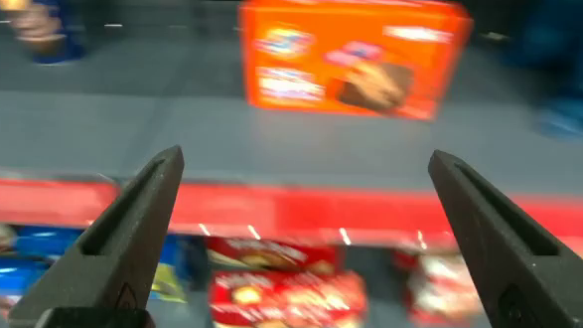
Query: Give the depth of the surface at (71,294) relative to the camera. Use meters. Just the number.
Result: 0.065
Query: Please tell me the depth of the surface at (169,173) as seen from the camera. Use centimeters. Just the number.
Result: 10.8
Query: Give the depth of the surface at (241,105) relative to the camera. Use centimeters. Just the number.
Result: 35.0
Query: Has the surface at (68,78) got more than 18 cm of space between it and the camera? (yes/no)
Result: yes
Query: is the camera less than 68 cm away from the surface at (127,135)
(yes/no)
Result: yes
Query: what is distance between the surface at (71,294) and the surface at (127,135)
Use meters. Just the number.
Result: 0.273
